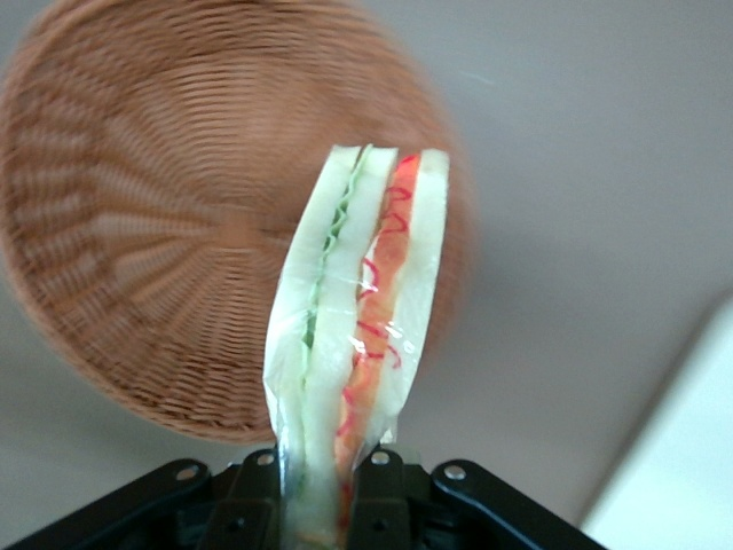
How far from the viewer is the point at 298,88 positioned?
0.29 meters

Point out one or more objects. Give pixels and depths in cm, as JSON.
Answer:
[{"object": "tray", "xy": [687, 458], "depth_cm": 35.7}, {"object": "basket", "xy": [148, 228], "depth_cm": 32.3}]

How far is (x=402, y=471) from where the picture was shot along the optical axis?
112 millimetres

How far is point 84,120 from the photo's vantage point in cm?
28.2

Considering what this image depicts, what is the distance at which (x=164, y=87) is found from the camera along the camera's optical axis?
0.943 feet

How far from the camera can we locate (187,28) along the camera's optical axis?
25.9 cm

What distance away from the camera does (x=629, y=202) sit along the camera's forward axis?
0.30 meters

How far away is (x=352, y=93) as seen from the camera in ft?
0.91

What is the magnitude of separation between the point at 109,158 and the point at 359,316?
0.26 metres

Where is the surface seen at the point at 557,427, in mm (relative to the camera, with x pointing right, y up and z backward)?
(152, -119, -358)

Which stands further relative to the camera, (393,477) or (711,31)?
(711,31)

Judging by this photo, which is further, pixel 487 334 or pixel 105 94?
pixel 487 334

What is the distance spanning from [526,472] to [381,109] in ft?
1.02

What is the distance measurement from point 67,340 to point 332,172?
0.25m

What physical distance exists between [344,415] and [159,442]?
1.098 ft

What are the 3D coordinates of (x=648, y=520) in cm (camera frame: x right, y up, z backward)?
(23.9, -20.5, -37.8)

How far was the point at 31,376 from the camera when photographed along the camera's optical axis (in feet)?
1.22

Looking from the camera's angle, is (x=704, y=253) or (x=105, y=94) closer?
(x=105, y=94)
